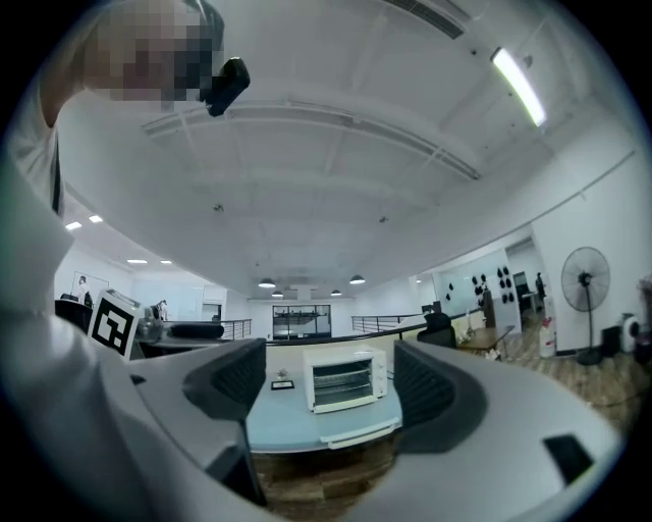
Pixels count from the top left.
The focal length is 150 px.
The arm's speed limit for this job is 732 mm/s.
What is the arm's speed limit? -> The arm's speed limit is 732 mm/s.
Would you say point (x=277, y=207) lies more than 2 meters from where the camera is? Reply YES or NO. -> YES
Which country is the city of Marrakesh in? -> Morocco
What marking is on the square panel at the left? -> A black and white blocky marker pattern
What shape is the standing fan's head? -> The standing fan's head is round.
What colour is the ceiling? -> The ceiling is white.
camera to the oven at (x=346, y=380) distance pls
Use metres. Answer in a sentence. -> The range from the camera to the oven at (x=346, y=380) is 0.86 meters.
